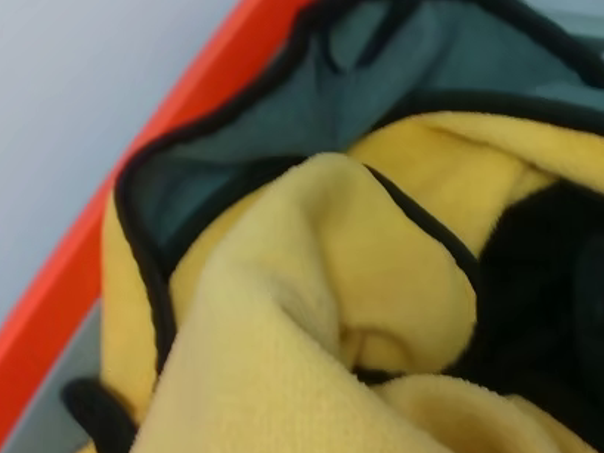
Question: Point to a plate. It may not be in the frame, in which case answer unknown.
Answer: unknown

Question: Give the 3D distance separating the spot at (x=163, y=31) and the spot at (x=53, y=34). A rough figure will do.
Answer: about 5 cm

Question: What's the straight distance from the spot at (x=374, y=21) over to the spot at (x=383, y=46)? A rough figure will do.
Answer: about 2 cm

